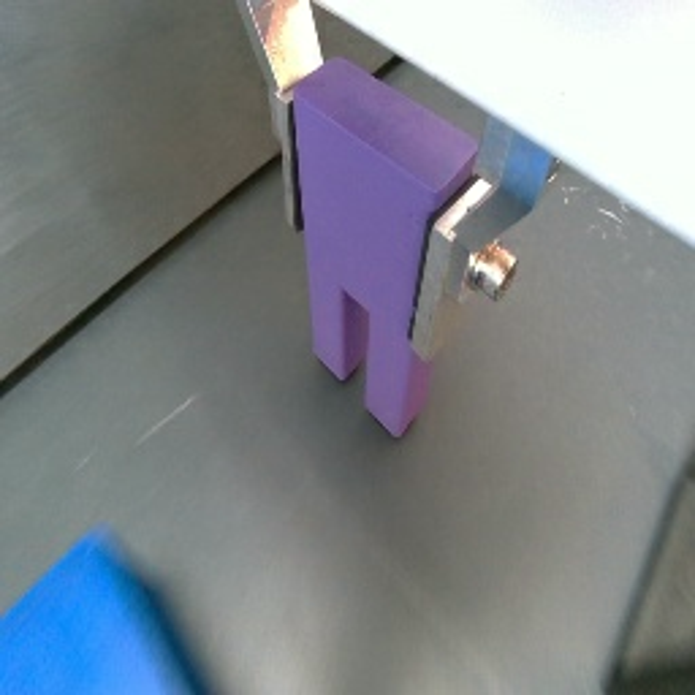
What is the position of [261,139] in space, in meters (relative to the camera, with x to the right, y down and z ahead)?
(-0.048, -0.099, 0.266)

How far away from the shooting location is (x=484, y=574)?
16.4cm

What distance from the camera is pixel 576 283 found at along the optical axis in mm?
228

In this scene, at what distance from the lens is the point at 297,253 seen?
243 mm

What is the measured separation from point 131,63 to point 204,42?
0.043 meters

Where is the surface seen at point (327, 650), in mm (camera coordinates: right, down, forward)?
(-4, 82, 154)

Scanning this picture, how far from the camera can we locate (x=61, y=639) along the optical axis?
11.1 centimetres

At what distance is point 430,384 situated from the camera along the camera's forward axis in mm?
203

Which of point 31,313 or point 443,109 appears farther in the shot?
point 443,109

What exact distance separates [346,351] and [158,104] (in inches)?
5.89

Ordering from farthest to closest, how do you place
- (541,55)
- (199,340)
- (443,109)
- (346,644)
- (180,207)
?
1. (443,109)
2. (180,207)
3. (199,340)
4. (346,644)
5. (541,55)

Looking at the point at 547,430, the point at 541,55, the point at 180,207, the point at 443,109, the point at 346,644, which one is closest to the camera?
the point at 541,55

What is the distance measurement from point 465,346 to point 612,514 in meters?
0.082

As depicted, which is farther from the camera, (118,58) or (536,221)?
(536,221)

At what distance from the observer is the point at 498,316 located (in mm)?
220

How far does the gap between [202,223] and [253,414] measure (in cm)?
10.7

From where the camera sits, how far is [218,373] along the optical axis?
0.208m

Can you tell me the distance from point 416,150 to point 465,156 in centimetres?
1.3

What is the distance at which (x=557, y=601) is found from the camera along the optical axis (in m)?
0.159

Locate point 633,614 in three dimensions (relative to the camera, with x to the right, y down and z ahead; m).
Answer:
(0.109, 0.073, 0.155)

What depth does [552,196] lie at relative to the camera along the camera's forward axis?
0.851ft

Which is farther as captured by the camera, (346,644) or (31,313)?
(31,313)

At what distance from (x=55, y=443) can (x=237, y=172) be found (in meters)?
0.147
